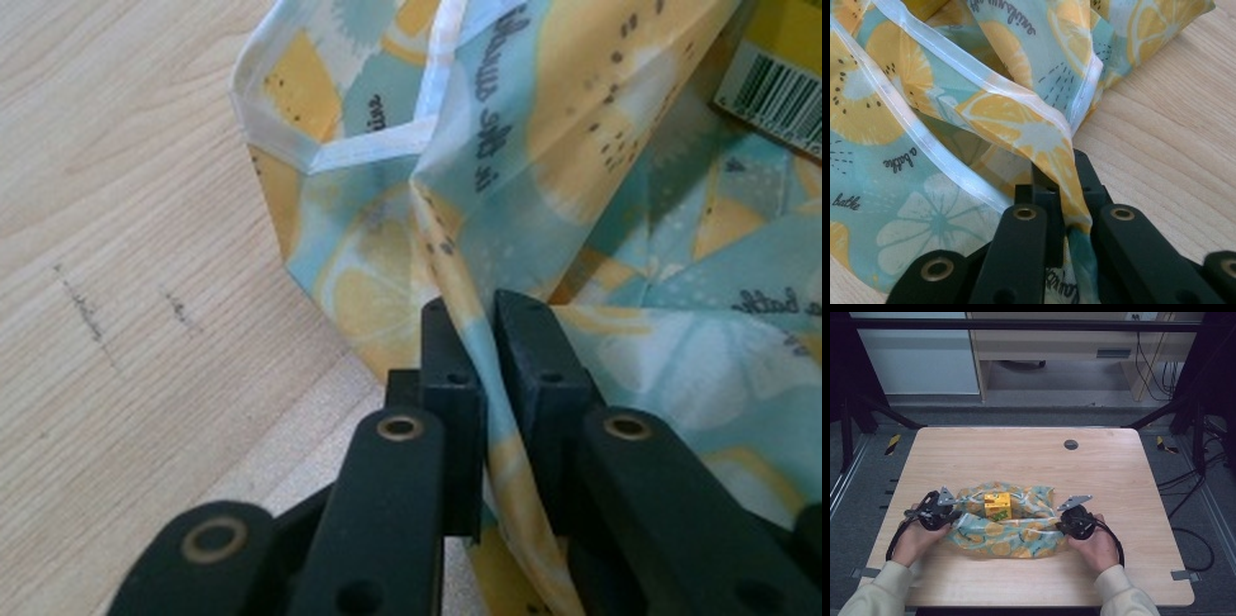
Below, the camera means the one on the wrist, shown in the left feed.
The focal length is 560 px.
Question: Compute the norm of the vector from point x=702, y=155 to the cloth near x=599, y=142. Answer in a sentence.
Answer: Point x=702, y=155 and the cloth near x=599, y=142 sit about 2.2 centimeters from each other.

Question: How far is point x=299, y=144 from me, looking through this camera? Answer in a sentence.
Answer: The image puts point x=299, y=144 at a depth of 11.5 centimeters.

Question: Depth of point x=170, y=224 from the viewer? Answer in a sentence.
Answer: Along the camera's viewing axis, point x=170, y=224 is 15.0 centimeters out.

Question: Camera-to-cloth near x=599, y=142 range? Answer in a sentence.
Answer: The cloth near x=599, y=142 sits 10.9 centimeters from the camera.

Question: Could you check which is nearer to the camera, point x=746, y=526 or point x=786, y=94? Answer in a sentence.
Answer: Of point x=746, y=526 and point x=786, y=94, nearest the camera position is point x=746, y=526.

